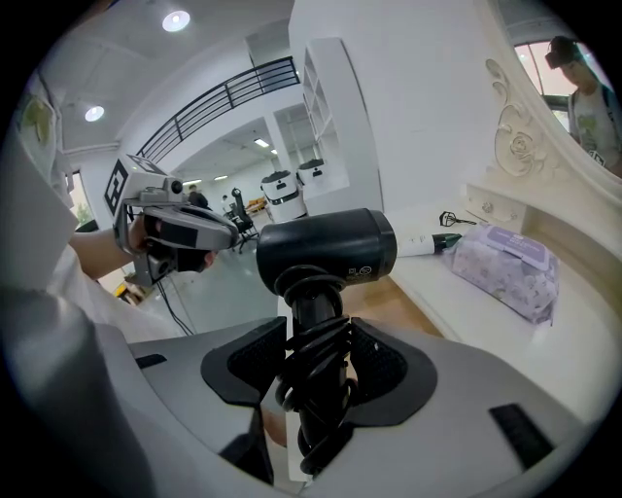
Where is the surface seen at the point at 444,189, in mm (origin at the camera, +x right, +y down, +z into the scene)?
(541, -240, 470)

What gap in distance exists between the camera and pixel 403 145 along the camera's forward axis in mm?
617

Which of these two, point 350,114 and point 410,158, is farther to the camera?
point 350,114

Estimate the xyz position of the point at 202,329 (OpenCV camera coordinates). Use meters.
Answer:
(-1.208, 0.891, 1.240)

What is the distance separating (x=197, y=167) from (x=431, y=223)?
5212mm

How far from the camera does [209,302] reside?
1.62 m

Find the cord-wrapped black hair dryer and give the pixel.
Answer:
[326,248]

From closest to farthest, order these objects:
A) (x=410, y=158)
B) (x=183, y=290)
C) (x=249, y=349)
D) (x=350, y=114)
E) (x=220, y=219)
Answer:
(x=249, y=349) → (x=220, y=219) → (x=410, y=158) → (x=350, y=114) → (x=183, y=290)

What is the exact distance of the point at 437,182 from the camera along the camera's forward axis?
49.6 centimetres

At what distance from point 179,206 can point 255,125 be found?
12.956 ft

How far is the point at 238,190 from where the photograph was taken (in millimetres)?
2528

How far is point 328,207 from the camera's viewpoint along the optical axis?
113.7 centimetres

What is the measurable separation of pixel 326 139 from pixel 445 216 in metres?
1.66

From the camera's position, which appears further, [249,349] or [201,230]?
[201,230]

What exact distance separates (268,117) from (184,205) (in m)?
3.69

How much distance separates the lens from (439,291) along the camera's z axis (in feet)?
0.54

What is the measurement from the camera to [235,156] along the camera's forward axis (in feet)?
11.85

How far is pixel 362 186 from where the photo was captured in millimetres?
1055
